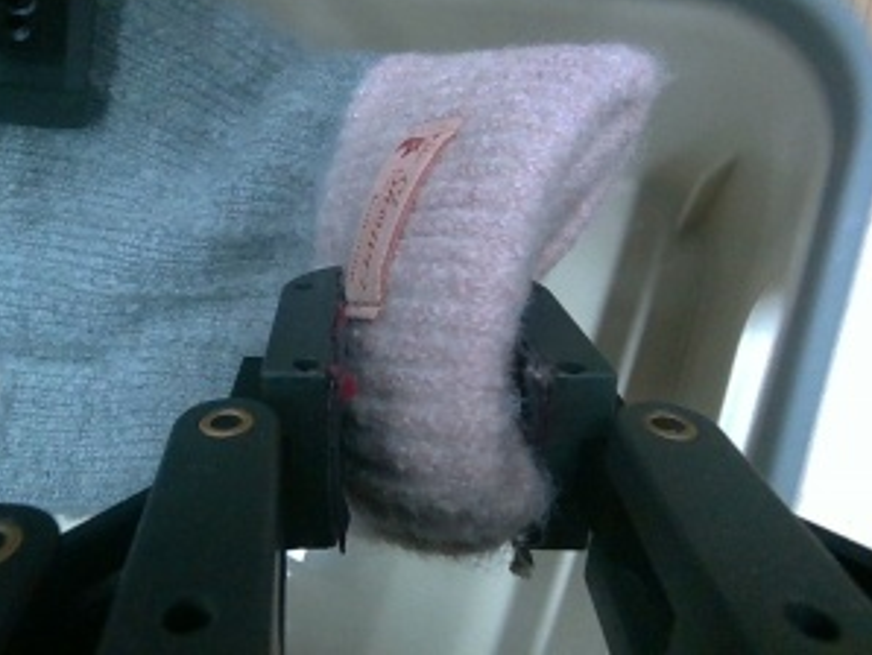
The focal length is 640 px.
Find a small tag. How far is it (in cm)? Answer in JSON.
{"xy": [405, 171], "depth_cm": 9.3}
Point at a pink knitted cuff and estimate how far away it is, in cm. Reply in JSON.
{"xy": [449, 483], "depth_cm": 8.1}
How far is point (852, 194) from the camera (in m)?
0.099
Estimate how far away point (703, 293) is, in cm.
18.0
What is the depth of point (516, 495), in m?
0.080
